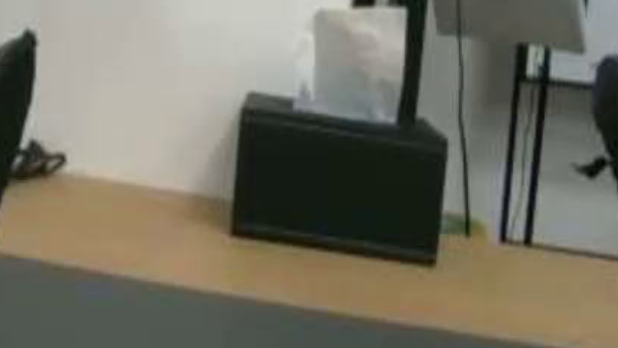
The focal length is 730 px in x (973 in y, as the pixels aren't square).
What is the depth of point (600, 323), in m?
0.62
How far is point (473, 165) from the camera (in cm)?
296.6
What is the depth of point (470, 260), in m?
0.74
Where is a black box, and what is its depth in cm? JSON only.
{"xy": [324, 180], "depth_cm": 69.7}
